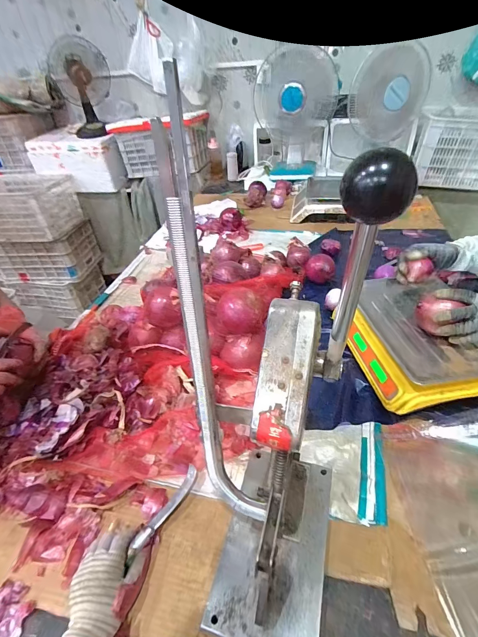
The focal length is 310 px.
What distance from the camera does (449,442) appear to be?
22.92 inches

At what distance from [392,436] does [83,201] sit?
1.96 m

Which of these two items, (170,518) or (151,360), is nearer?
(170,518)

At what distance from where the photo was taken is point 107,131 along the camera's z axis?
1.60m

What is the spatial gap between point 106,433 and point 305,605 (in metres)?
0.41

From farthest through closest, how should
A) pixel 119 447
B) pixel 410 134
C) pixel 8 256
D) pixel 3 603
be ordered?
pixel 8 256 → pixel 410 134 → pixel 119 447 → pixel 3 603

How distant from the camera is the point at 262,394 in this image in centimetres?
35.5

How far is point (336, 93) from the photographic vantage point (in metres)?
1.25

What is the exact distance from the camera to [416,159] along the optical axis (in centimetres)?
137.3

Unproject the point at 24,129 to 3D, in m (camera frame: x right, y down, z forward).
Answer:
(-0.984, -0.869, 1.439)

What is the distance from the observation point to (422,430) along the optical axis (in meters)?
0.61

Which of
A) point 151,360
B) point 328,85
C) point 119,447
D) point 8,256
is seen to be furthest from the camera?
point 8,256

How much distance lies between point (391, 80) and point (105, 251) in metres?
1.95

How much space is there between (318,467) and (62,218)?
1798mm

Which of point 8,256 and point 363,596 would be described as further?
point 8,256

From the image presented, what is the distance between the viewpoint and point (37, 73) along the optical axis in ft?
4.48

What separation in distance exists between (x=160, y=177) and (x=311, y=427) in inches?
61.32

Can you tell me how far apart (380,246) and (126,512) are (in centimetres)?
105.8

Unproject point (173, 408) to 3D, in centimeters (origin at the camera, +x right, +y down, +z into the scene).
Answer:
(-14.0, 19.3, 67.1)

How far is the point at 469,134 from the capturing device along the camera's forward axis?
1.24 meters

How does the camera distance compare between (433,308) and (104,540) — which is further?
(433,308)

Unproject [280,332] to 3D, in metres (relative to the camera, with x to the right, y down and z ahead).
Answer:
(0.048, 0.016, 0.362)

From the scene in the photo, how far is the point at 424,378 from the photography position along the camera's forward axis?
0.55 meters
